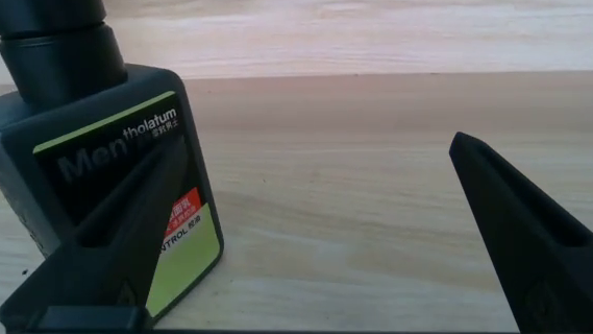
### Tell me by how much point (x=241, y=190) is farther from the camera than the bottle at (x=100, y=170).
12.5 cm farther.

### Give me the range from the camera to point (x=306, y=106).
Estimated at 33.3 cm.

### Find the distance between the bottle at (x=100, y=170) and point (x=51, y=142).
Estimated: 1.7 cm.

### Relative to the camera, is point (x=50, y=281) farther off than point (x=526, y=199)? (yes/no)
No.

### What distance separates point (x=281, y=31) from the camera?
38.1 cm, roughly.

### Depth to point (x=51, y=142), please.
It's about 9.6 cm away.

### Let me know the depth of point (x=104, y=108).
Roughly 10.6 cm from the viewpoint.

### Can you estimate how far point (x=50, y=281) is from point (x=281, y=31)?
Estimated: 36.2 cm.

